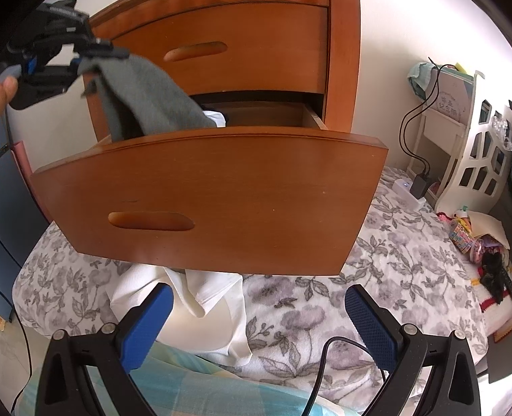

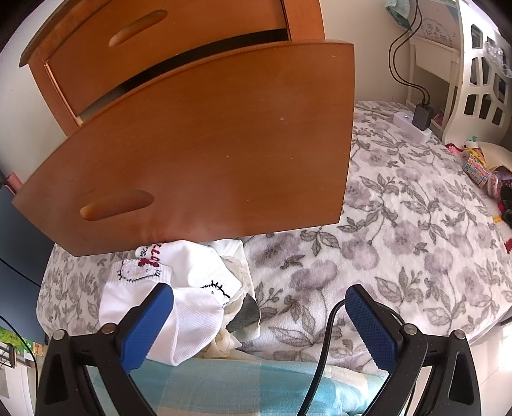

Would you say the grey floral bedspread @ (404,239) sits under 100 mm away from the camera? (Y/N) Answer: N
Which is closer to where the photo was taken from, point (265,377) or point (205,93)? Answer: point (205,93)
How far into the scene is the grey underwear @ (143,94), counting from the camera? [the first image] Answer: 154 mm
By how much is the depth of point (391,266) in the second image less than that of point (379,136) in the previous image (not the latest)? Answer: 381 mm
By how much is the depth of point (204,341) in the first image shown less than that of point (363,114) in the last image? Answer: 279 mm
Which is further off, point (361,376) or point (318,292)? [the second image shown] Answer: point (318,292)
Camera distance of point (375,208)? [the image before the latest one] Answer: 486 mm
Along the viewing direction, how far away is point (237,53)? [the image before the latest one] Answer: 246 mm
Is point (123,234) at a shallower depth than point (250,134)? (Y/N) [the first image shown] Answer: N
